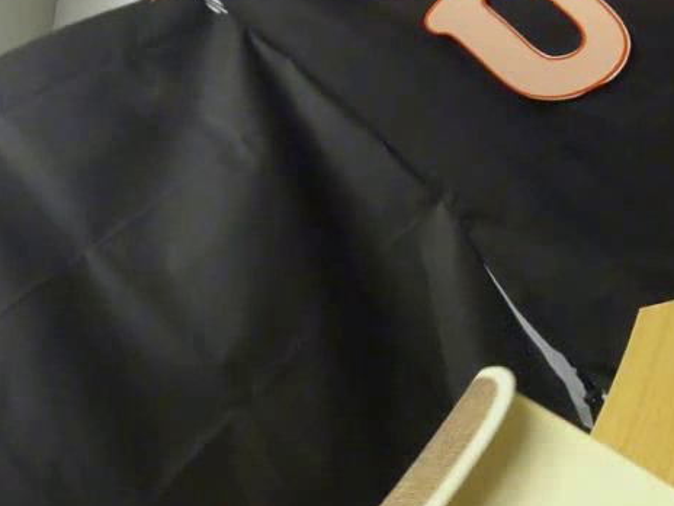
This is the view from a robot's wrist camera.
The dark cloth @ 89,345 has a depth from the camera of 619mm.
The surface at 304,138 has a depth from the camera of 969mm.
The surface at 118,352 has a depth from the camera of 635mm.
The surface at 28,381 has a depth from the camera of 555mm.
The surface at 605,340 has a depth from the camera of 906mm.
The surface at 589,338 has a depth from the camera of 937mm.
